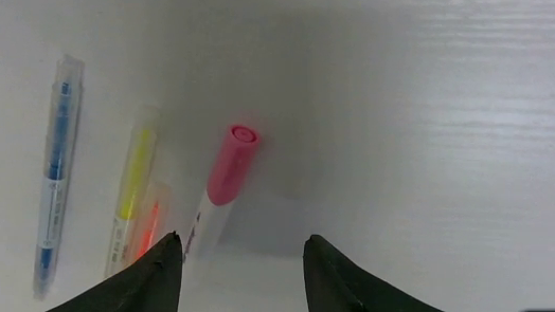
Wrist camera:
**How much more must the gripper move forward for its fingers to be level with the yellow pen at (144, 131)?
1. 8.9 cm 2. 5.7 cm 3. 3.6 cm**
3

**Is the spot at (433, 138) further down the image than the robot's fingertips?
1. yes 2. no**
2

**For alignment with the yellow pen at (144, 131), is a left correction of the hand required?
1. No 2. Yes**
2

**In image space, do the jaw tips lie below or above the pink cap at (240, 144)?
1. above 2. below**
2

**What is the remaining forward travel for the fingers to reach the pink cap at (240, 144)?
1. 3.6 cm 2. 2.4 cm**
2

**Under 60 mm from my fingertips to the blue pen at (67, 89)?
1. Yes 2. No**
2

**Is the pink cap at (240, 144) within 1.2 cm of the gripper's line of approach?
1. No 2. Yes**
1

